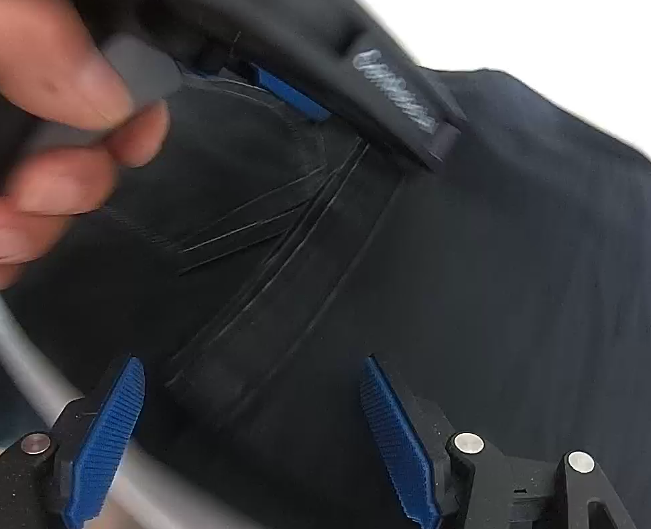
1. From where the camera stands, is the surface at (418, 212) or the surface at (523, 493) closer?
surface at (523, 493)
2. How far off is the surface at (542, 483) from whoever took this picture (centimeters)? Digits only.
7.2
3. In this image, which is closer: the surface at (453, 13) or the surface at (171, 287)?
surface at (171, 287)
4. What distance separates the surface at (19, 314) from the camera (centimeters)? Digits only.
21.4
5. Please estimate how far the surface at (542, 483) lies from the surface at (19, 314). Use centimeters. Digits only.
28.3
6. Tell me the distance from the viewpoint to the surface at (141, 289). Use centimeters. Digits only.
22.4
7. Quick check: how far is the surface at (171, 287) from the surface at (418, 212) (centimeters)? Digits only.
14.7
